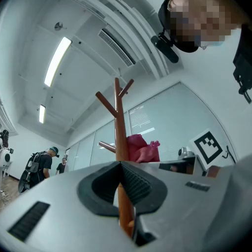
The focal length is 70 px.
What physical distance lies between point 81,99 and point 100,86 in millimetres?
793

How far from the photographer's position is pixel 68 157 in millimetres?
2257

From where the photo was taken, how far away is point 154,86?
119.3 centimetres

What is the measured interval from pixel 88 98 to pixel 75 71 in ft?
2.822

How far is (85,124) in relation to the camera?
2420 mm

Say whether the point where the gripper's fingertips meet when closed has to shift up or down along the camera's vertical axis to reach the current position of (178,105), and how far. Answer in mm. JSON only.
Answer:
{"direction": "up", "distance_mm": 319}

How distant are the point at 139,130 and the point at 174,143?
46.9 centimetres

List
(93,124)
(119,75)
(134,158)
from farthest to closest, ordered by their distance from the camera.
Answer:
(93,124) > (119,75) > (134,158)

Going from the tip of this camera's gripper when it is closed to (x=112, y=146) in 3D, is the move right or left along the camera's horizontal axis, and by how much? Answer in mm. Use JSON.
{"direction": "left", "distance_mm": 35}

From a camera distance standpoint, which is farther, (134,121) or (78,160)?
(78,160)

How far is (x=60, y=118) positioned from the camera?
242.6cm

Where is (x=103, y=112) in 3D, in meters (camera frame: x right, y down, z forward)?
(-0.638, -0.398, 1.990)

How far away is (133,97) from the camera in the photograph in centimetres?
142.4

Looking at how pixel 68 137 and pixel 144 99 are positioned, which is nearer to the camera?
pixel 144 99

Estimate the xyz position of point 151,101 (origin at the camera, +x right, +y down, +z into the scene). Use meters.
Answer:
(0.415, -0.395, 1.129)

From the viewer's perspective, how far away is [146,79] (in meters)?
1.434

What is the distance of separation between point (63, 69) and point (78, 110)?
142.0cm

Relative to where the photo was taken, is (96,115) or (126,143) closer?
(126,143)

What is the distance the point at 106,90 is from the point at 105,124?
3.423 ft

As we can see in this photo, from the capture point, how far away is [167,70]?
3.419ft

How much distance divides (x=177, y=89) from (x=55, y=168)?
465.3 cm

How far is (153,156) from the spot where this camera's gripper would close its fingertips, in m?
0.080

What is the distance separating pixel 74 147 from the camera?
2222 millimetres

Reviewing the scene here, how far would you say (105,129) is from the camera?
154.9cm

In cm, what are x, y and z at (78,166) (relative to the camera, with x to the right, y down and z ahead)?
(-123.0, 105.4, 154.7)

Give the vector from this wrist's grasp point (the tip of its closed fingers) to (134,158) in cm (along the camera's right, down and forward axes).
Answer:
(2.3, 1.9, 5.3)

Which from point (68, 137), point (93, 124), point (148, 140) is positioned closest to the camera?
point (148, 140)
